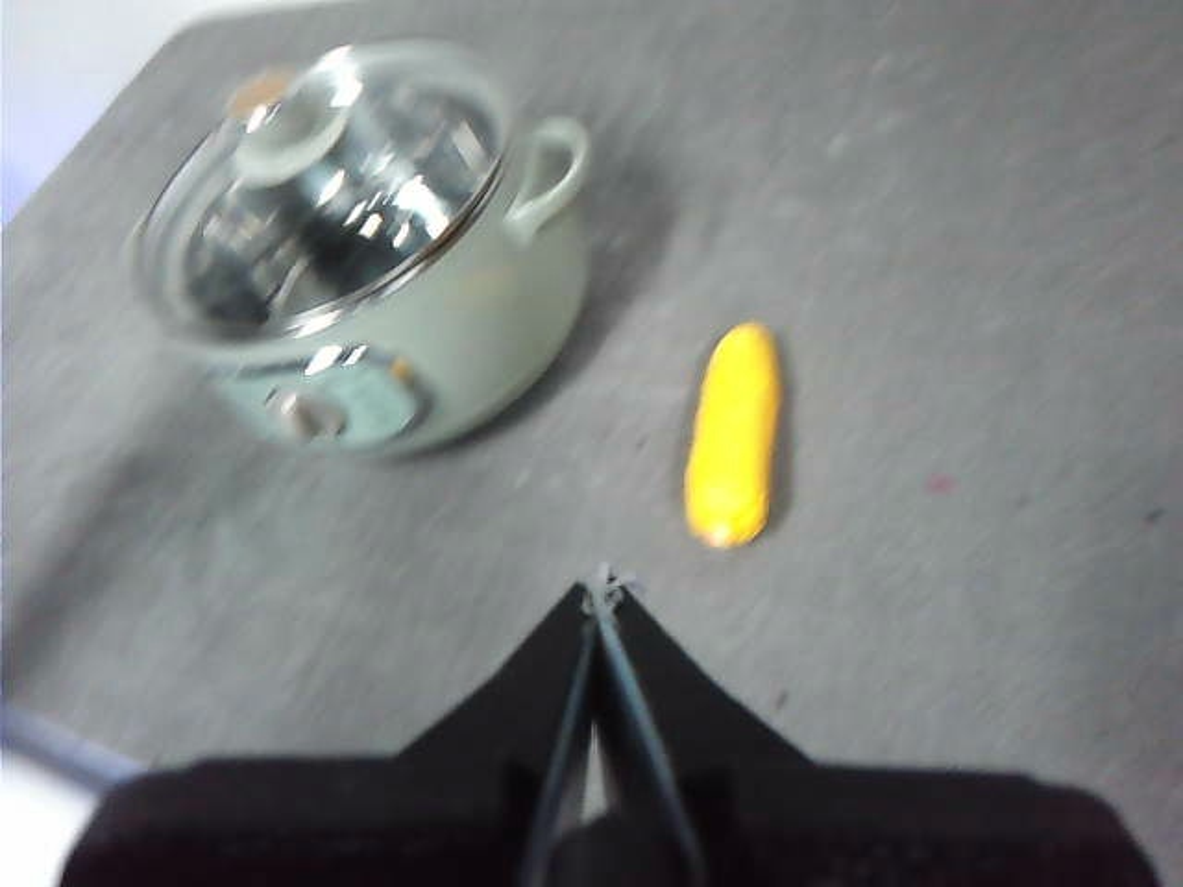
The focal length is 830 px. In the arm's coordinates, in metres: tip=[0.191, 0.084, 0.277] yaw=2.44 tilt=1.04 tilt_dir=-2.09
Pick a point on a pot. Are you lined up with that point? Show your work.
Pot: pixel (398, 294)
Spot straight below the gripper: (787, 884)
Error right in the image ~ -0.143 m
Error up in the image ~ 0.242 m
Image right, in the arm's axes = (cos(yaw), sin(yaw)) = (cos(2.44), sin(2.44)) = (-0.764, 0.645)
Image up, in the arm's axes = (-sin(yaw), cos(yaw)) = (-0.645, -0.764)
Move = error right * image right + error up * image up = -0.143 * (-0.764, 0.645) + 0.242 * (-0.645, -0.764) = (-0.047, -0.277) m
New position = tip + move = (0.191, 0.084) + (-0.047, -0.277) = (0.144, -0.193) m
Distance to move = sqrt((-0.047)**2 + (-0.277)**2) = 0.281 m
Lined up (within 0.02 m)? 0.281 >= 0.02, so no
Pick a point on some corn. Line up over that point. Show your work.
Corn: pixel (732, 435)
Spot straight below the gripper: (787, 884)
Error right in the image ~ 0.002 m
Error up in the image ~ 0.194 m
Image right, in the arm's axes = (cos(yaw), sin(yaw)) = (cos(2.44), sin(2.44)) = (-0.764, 0.645)
Image up, in the arm's axes = (-sin(yaw), cos(yaw)) = (-0.645, -0.764)
Move = error right * image right + error up * image up = 0.002 * (-0.764, 0.645) + 0.194 * (-0.645, -0.764) = (-0.127, -0.147) m
New position = tip + move = (0.191, 0.084) + (-0.127, -0.147) = (0.064, -0.063) m
Distance to move = sqrt((-0.127)**2 + (-0.147)**2) = 0.194 m
Lined up already (within 0.02 m)? 0.194 >= 0.02, so no
